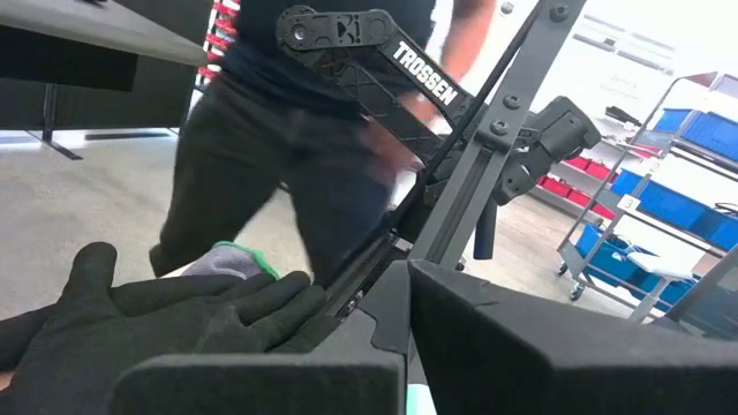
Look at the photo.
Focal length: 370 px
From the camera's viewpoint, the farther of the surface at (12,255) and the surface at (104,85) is the surface at (12,255).
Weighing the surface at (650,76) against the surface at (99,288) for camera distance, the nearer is the surface at (99,288).
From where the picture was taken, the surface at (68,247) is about 47.5 inches away.
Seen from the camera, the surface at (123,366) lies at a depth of 6.2 inches.
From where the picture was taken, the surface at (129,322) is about 7.1 inches away.
